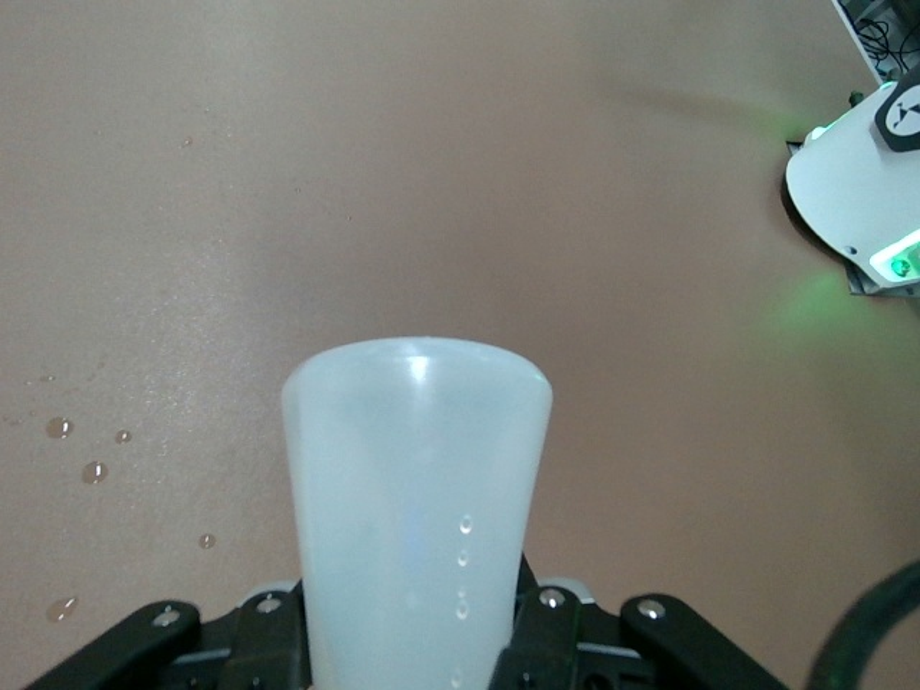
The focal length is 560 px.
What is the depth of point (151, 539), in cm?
28.0
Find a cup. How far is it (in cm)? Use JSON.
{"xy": [417, 434], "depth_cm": 12.5}
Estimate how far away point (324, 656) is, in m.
0.108
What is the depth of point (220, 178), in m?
0.378
